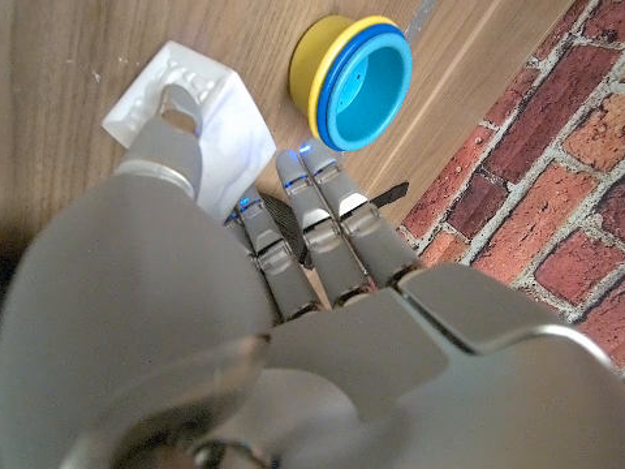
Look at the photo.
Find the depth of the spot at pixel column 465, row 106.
43 centimeters
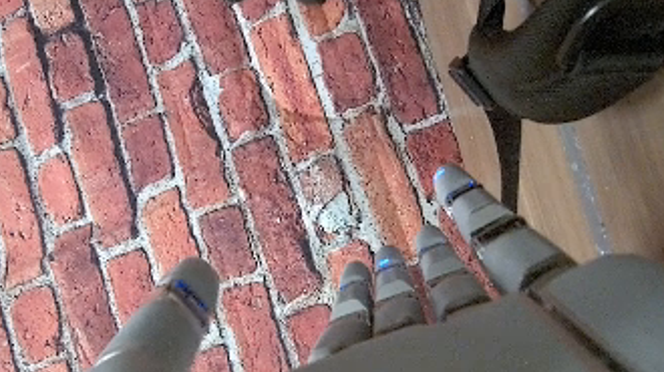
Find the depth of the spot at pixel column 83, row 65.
62 centimeters
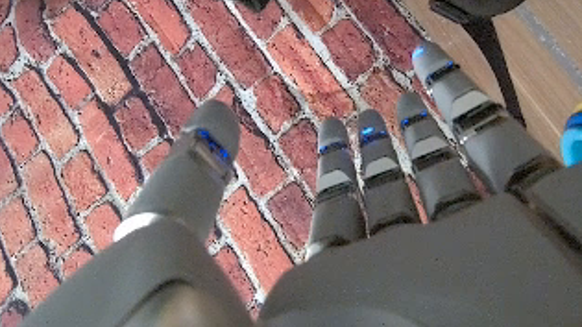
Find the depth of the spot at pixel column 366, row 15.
62 centimeters
